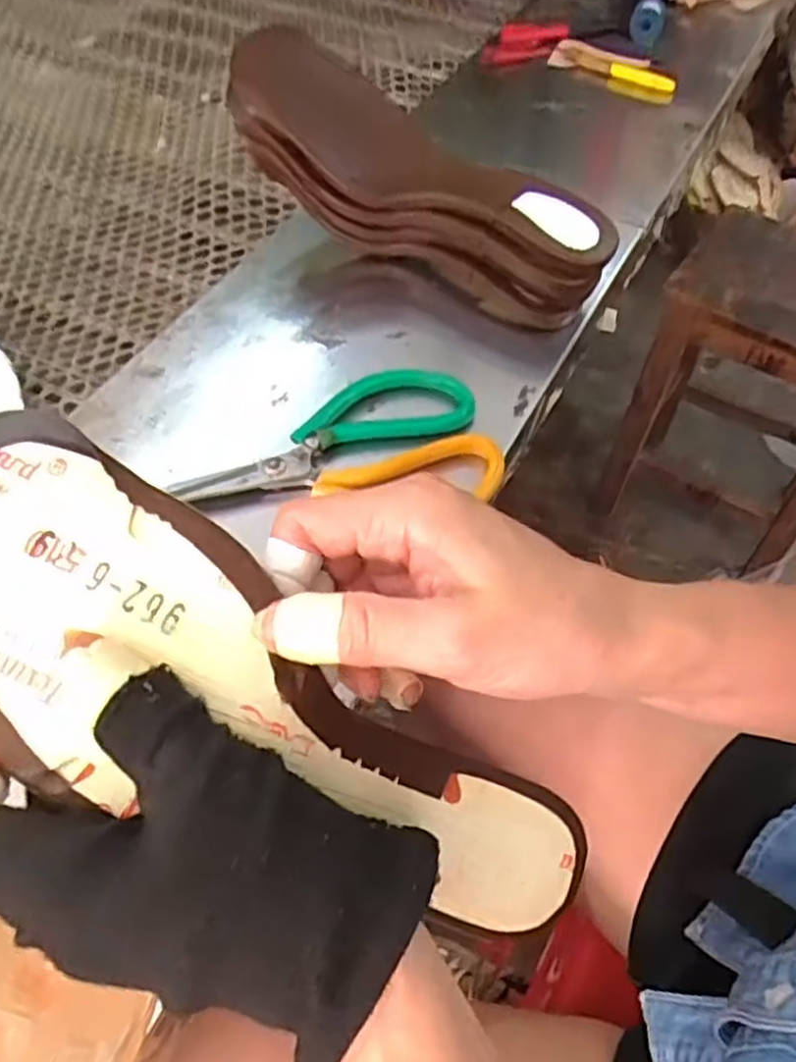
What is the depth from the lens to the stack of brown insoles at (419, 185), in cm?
47.0
